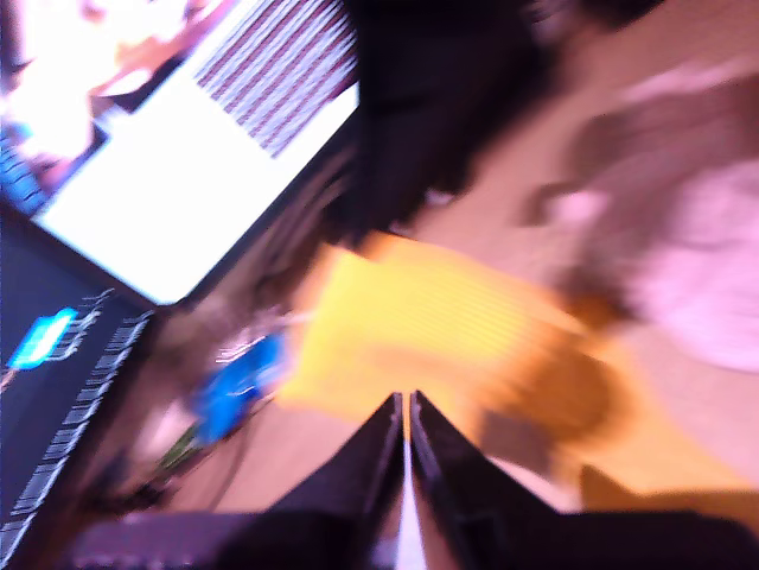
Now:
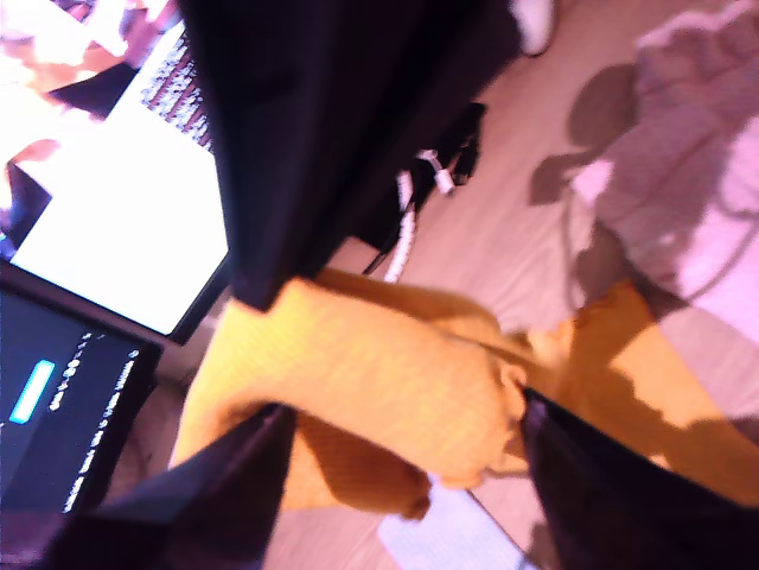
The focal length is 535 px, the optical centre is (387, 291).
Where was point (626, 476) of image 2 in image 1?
on the gripper
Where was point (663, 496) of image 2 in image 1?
on the gripper
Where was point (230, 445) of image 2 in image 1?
on the gripper
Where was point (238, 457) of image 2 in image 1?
on the gripper
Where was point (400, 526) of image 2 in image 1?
hidden
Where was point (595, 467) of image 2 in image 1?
on the gripper
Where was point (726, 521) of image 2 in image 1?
on the gripper
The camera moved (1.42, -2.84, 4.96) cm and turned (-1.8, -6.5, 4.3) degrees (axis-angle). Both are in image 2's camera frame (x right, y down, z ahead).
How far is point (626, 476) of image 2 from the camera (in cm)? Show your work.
Match in image 1: it moves with the camera, so can't triangulate
Depth ~ 8.8 cm
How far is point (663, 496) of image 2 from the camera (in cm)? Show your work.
Match in image 1: it moves with the camera, so can't triangulate
Depth ~ 8.2 cm
